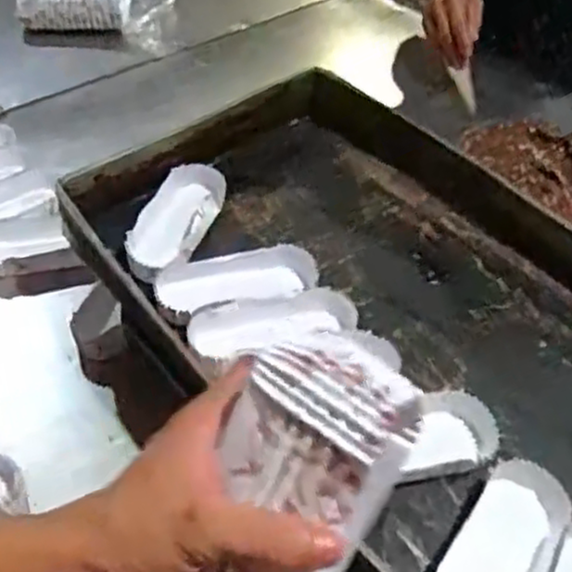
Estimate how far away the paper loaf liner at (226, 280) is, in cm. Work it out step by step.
Edges: (154, 295), (315, 260)
Real span ~ 14.9 cm
Span in the image = sqrt((315 - 154)**2 + (295 - 260)**2) = 165 px
Focal length ~ 720 px
Depth = focal length * real span / span in the image = 720 * 14.9 / 165 = 65.0 cm
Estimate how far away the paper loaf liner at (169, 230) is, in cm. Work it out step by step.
Edges: (211, 166), (136, 278)
Real span ~ 12.8 cm
Span in the image = sqrt((211 - 136)**2 + (278 - 166)**2) = 135 px
Depth = focal length * real span / span in the image = 720 * 12.8 / 135 = 68.3 cm
